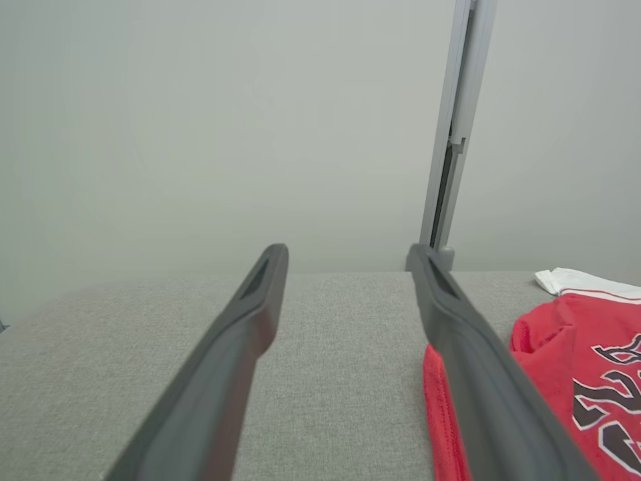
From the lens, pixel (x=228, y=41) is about 58.1 centimetres away.
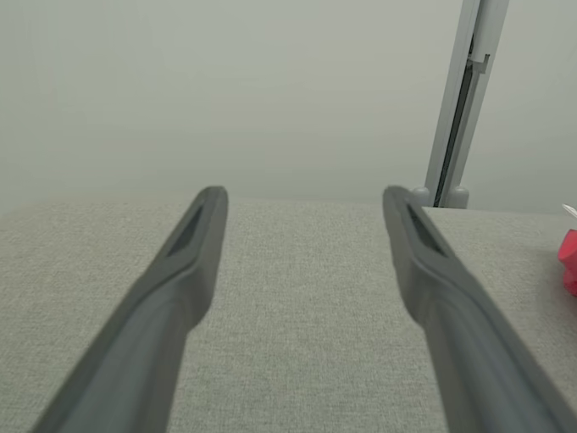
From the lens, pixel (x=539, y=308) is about 32.4 centimetres away.
